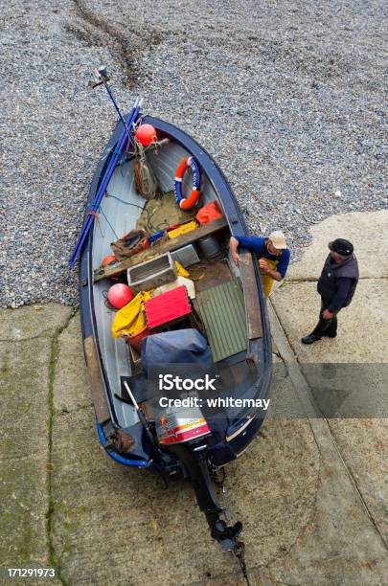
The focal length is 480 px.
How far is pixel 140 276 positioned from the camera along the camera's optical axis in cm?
582

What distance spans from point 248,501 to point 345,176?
5.85 m

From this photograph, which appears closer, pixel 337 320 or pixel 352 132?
pixel 337 320

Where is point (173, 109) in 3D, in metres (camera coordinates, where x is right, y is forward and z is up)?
(-0.41, 9.75, 3.75)

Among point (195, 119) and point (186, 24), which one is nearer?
point (195, 119)

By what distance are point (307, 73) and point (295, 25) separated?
2528 millimetres

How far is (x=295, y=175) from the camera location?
8344 millimetres

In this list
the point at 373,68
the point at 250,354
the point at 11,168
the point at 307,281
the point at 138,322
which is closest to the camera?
the point at 250,354

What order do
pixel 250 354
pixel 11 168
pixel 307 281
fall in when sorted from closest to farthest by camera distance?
pixel 250 354
pixel 307 281
pixel 11 168

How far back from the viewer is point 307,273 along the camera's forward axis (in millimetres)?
6887

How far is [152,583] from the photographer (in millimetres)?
4355

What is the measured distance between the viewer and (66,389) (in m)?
5.84

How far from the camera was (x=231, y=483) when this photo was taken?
16.0 ft

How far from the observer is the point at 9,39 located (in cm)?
1142

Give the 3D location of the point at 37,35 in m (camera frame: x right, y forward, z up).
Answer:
(-3.78, 11.54, 6.22)

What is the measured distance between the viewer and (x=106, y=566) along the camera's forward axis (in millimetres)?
4473

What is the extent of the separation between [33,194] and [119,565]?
236 inches

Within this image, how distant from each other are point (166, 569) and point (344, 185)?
645 cm

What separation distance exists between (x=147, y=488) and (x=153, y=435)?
0.99 metres

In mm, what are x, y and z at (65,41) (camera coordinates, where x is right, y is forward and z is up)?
(-3079, 11445, 6032)

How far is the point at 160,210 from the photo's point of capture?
7184 mm

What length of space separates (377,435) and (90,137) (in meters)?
7.27

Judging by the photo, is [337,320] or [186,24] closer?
[337,320]
